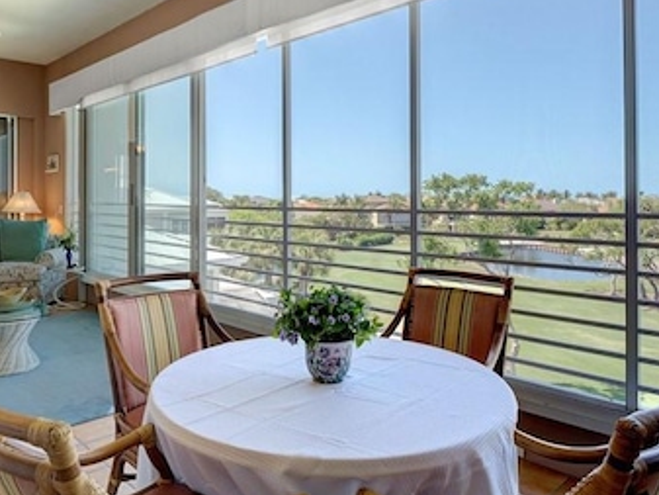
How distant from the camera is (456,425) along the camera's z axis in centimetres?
125

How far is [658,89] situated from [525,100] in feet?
1.92

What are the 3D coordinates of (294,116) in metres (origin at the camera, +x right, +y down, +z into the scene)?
(-0.25, -0.91, 3.61)

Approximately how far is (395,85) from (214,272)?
2183 mm

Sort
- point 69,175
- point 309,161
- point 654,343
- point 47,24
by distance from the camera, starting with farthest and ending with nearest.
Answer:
point 69,175, point 47,24, point 309,161, point 654,343

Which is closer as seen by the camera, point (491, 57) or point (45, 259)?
point (491, 57)

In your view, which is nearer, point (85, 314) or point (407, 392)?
point (407, 392)

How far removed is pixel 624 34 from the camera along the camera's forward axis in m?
2.11

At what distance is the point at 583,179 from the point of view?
2343mm

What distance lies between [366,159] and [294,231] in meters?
0.81

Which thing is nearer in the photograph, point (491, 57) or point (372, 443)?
point (372, 443)

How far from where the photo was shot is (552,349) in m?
2.56

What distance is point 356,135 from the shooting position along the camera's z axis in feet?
10.7

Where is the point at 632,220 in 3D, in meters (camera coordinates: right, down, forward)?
(1.19, -0.12, 2.15)

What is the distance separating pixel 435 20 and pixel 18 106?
17.6 ft

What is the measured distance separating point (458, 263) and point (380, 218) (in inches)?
21.9

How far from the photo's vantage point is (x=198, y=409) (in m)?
1.32

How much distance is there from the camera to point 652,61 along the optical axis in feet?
6.79

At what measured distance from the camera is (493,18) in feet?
8.58

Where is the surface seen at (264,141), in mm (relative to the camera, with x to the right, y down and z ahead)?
(-477, -783, 3841)

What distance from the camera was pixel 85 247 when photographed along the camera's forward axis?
19.4 ft

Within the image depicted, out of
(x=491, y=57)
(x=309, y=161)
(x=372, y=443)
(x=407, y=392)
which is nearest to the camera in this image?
(x=372, y=443)

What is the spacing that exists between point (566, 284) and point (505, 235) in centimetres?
35
